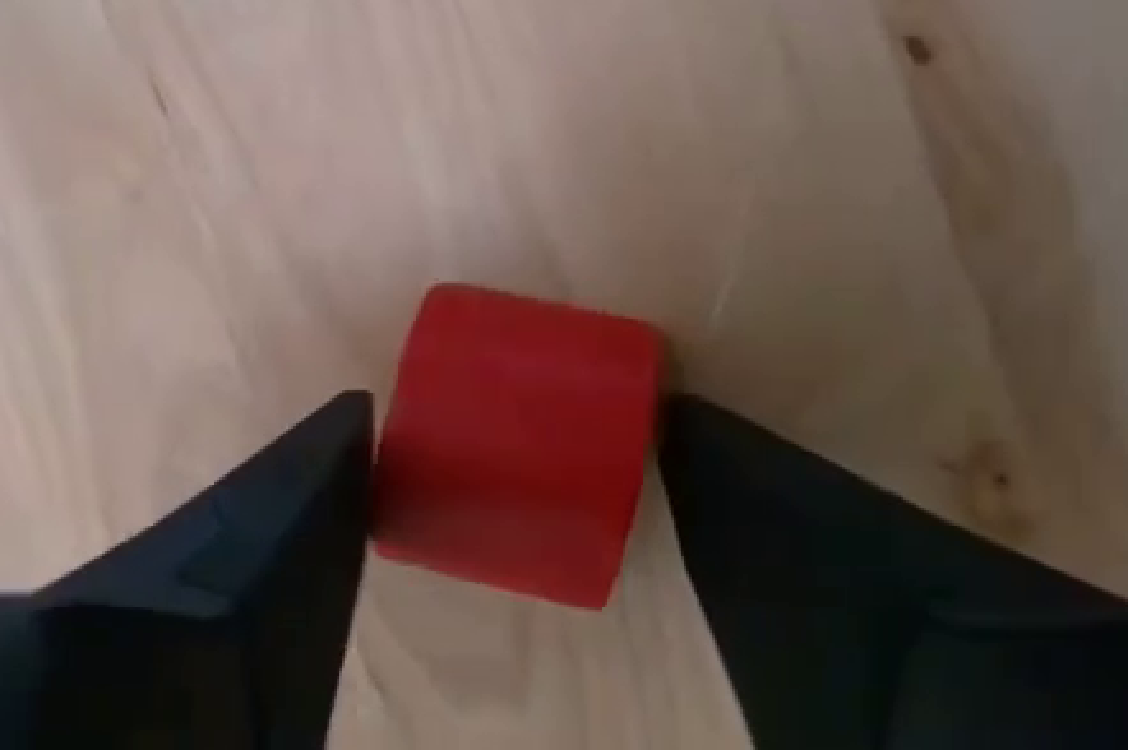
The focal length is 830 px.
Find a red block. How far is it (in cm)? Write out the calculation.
Position in the image: (514, 445)
Edges: (480, 581), (553, 303)
Size in pixels = √((553 - 480)² + (581 - 303)²) = 287 px
Physical size ≈ 3.4 cm
Distance = focal length × physical size / size in pixels = 830 × 3.4 / 287 = 9.8 cm
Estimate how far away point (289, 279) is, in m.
0.117
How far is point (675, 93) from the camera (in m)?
0.104
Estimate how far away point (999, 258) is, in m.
0.100
